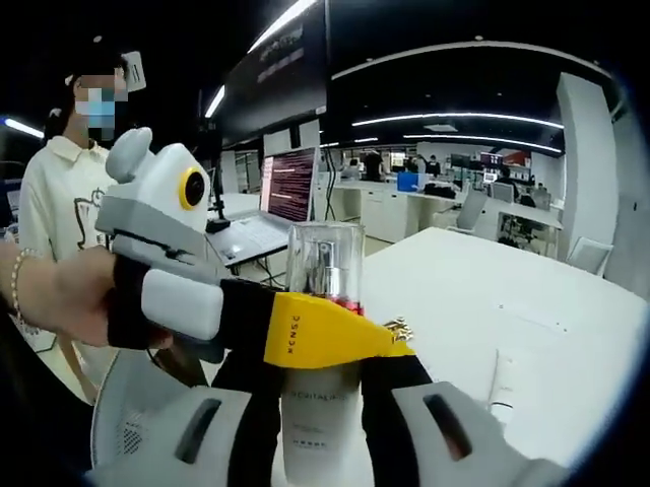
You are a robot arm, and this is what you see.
* **the open laptop at <279, 192> z-depth:** 0.712 m
* **greater camera distance (the spot at pixel <320, 334>, the spot at pixel <496, 272>):** the spot at pixel <496, 272>
* **distance the open laptop at <279, 192> to the spot at pixel <465, 296>:** 0.665 m
* **the spot at pixel <174, 166>-the spot at pixel <355, 192> closer to camera:** the spot at pixel <174, 166>
